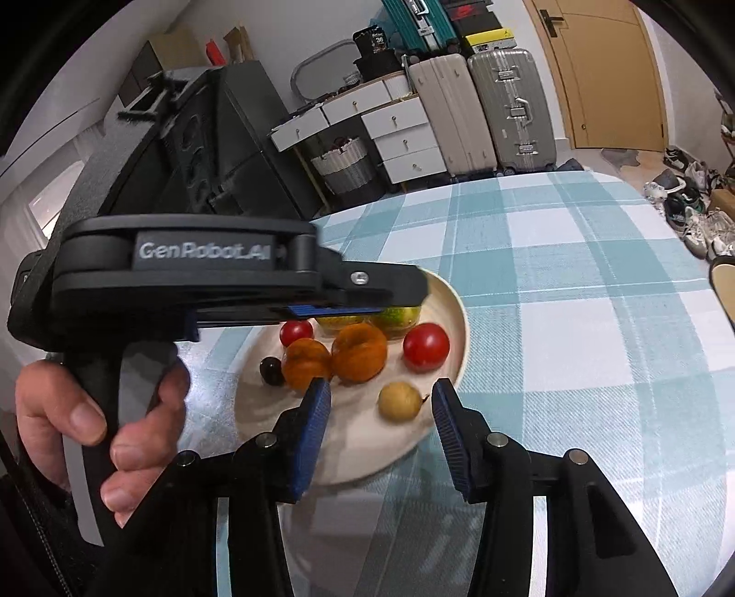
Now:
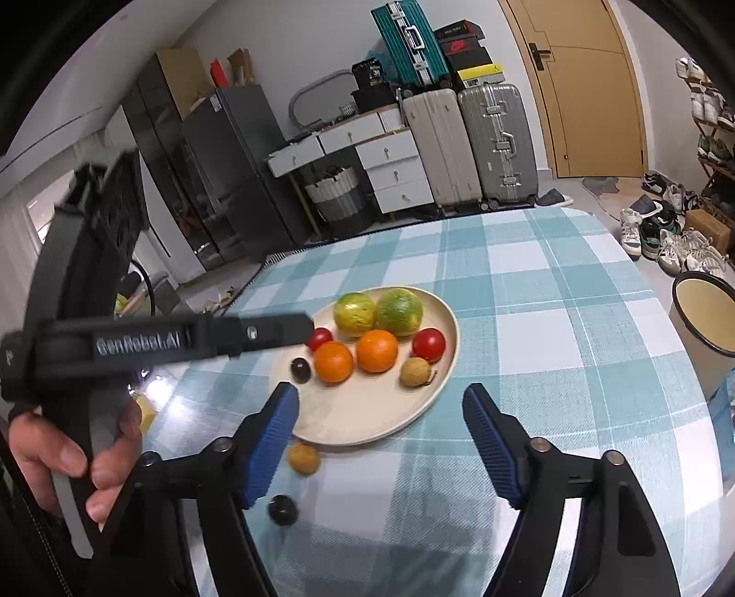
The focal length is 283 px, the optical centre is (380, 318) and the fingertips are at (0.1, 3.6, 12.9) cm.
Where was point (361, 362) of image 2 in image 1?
[340, 367]
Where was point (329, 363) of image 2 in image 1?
[299, 368]
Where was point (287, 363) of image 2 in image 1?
[259, 362]
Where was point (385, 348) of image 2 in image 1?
[370, 349]
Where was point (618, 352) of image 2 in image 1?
[674, 362]
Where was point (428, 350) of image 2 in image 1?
[426, 353]
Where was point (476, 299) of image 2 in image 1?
[493, 280]
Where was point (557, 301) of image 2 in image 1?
[598, 287]
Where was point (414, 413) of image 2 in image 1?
[407, 447]
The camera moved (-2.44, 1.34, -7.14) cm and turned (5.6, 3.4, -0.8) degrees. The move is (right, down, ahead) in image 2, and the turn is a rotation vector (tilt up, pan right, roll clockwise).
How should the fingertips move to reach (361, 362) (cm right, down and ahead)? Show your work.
Match in image 1: (340, 367)
Lens distortion: small
With the camera's turn undone = (340, 367) rotated by (-5.6, -3.4, 0.8) degrees = (321, 396)
Disparity in x = 321 − 361 = -40 px
Pixels from centre = 321 − 380 = -59 px
Depth = (focal length × move right − pixels from centre × move ahead) ÷ disparity = (283 × (-2.44) − (-59) × (-7.14)) ÷ (-40) = (-690.52 − 421.26) ÷ (-40) = -1111.78 ÷ (-40) = 27.8 cm
Right of the camera = (x − centre x) × depth ÷ focal length = (361 − 380) × 27.8 ÷ 283 = -1.9 cm
Down from the camera = (y − centre y) × depth ÷ focal length = (362 − 318) × 27.8 ÷ 283 = 4.3 cm
From the fingertips = (right, down, depth) − fingertips = (-1.9, 4.3, 27.8) − (0.1, 3.6, 12.9) = (-2.0, 0.7, 14.9) cm
Is that point where the fingertips would close? no
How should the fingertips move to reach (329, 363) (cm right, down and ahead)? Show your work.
Match in image 1: (299, 368)
Lens distortion: small
With the camera's turn undone = (299, 368) rotated by (-5.6, -3.4, 0.8) degrees = (277, 397)
Disparity in x = 277 − 329 = -52 px
Pixels from centre = 277 − 380 = -103 px
Depth = (focal length × move right − pixels from centre × move ahead) ÷ disparity = (283 × (-2.44) − (-103) × (-7.14)) ÷ (-52) = (-690.52 − 735.42) ÷ (-52) = -1425.94 ÷ (-52) = 27.4 cm
Right of the camera ≈ -5.1 cm
Down from the camera ≈ 4.5 cm
From the fingertips = (right, down, depth) − fingertips = (-5.1, 4.5, 27.4) − (0.1, 3.6, 12.9) = (-5.2, 0.9, 14.5) cm
Is that point where the fingertips would close? no
